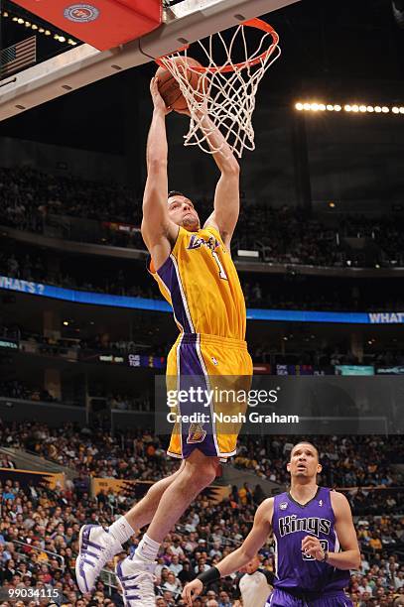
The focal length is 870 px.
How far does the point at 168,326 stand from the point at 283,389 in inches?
184

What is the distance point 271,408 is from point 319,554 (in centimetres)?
2559

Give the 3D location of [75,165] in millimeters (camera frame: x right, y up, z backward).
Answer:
(-4752, 5220, -32781)

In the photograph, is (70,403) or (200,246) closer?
(200,246)

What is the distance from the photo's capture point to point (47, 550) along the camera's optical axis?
568 inches

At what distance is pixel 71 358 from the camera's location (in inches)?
1088

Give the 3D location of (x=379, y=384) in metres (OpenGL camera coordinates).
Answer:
(6.45, -2.94, -31.58)

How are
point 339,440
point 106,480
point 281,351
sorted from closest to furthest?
point 106,480
point 339,440
point 281,351

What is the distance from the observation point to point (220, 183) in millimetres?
5879

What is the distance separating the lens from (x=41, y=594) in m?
13.1

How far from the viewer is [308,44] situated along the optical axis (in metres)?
31.0

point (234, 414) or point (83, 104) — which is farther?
point (83, 104)

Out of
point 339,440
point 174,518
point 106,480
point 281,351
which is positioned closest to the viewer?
point 174,518

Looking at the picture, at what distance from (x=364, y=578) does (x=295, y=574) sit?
11.7 m

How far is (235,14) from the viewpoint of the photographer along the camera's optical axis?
184 inches

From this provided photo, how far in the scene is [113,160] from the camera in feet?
110

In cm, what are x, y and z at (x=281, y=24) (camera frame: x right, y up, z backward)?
(267, 938, -2920)

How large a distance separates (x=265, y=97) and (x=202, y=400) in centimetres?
2980

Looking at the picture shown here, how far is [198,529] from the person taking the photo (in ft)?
59.3

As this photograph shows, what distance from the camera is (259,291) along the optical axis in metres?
31.5

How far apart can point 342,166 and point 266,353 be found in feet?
27.6

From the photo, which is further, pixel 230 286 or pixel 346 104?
pixel 346 104

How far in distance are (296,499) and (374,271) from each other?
2606cm
